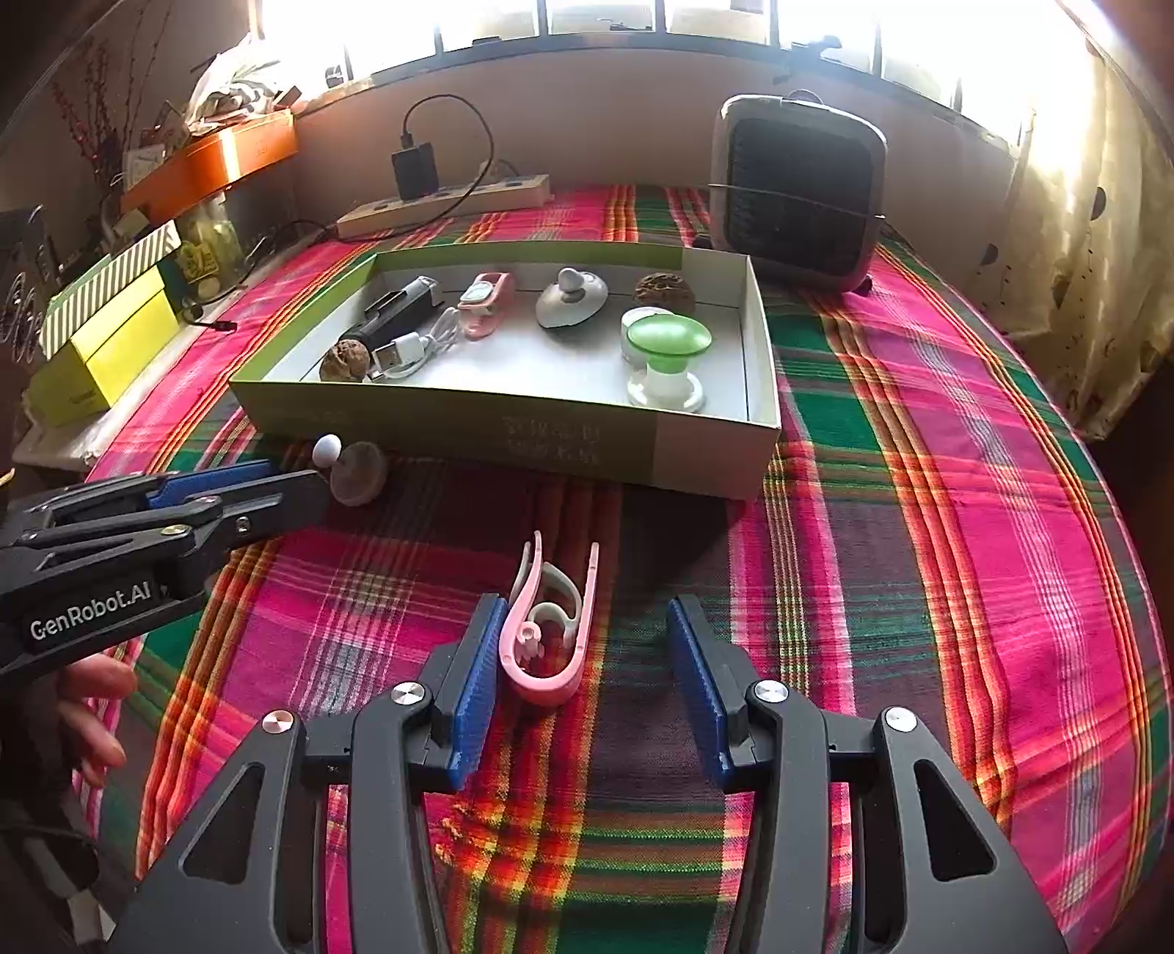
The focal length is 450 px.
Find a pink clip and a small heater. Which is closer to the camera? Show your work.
Pink clip: at (519, 630), depth: about 11.2 cm
Small heater: at (797, 177), depth: about 20.6 cm
Compare the depths: 11.2 < 20.6
Closer to the camera: pink clip
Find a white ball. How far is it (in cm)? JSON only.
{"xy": [328, 448], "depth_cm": 13.7}
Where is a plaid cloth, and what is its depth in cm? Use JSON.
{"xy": [931, 551], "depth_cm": 13.2}
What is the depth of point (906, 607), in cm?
12.0
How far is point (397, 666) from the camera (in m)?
0.120
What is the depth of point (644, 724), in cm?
10.8
